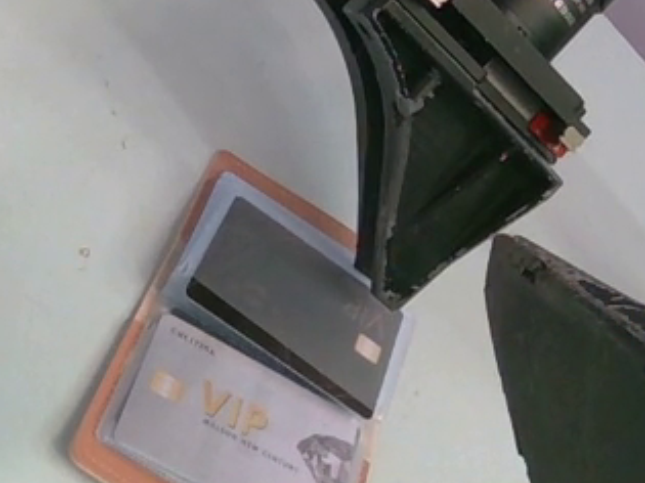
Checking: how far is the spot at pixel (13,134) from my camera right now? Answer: Maybe 33 cm.
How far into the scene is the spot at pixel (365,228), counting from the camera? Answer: Approximately 36 cm.
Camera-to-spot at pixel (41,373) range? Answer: 29 cm or so.
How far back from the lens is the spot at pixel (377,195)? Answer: Roughly 35 cm from the viewpoint.
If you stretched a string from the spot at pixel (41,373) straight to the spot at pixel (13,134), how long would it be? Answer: Around 10 cm.
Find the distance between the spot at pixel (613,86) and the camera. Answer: The depth is 64 cm.
